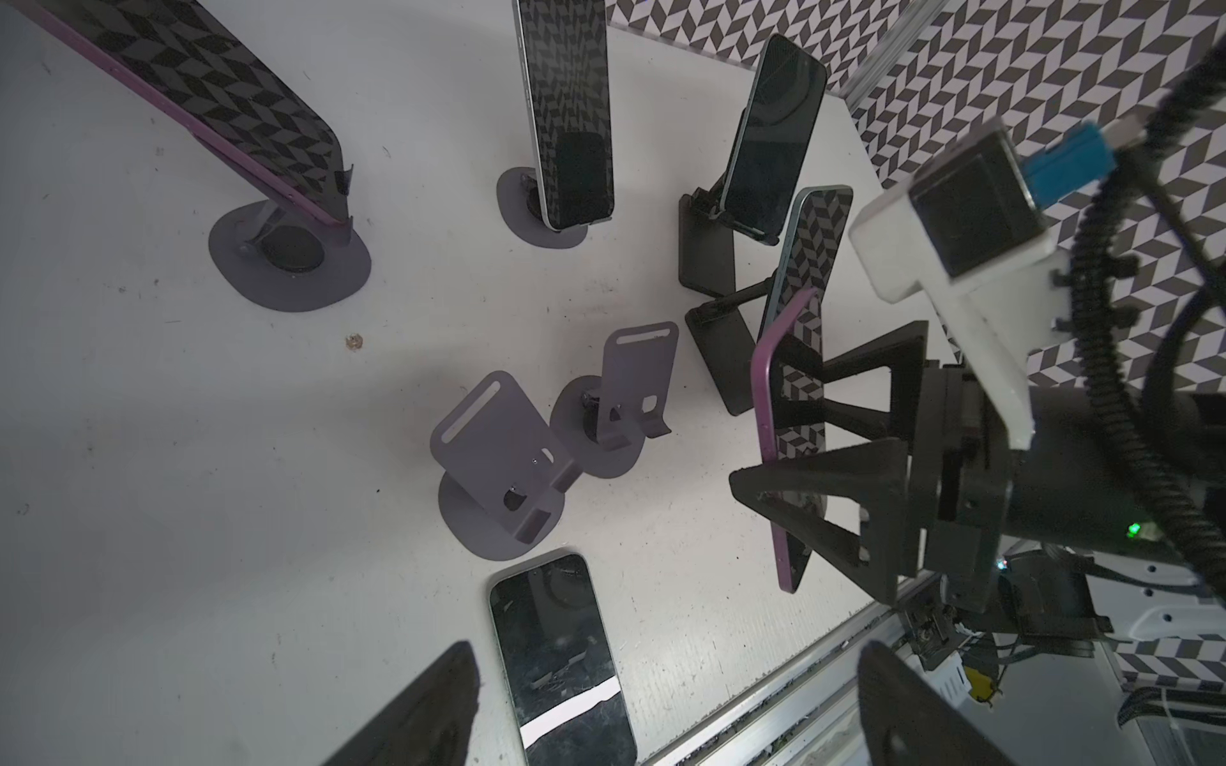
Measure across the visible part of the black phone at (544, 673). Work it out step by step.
Physical size ≈ 7.2 cm
Endpoints: (508, 683), (611, 657)
Size in the image = sqrt((611 - 508)^2 + (683 - 657)^2) = 106 px
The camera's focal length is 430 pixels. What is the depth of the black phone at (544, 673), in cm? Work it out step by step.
Distance from the camera = focal length * physical size / size in the image = 430 * 7.2 / 106 = 29.2 cm
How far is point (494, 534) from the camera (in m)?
0.309
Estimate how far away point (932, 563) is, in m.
0.157
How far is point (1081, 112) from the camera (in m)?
0.572
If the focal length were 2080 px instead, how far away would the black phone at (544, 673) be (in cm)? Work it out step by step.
Distance from the camera = focal length * physical size / size in the image = 2080 * 7.2 / 106 = 141.3 cm
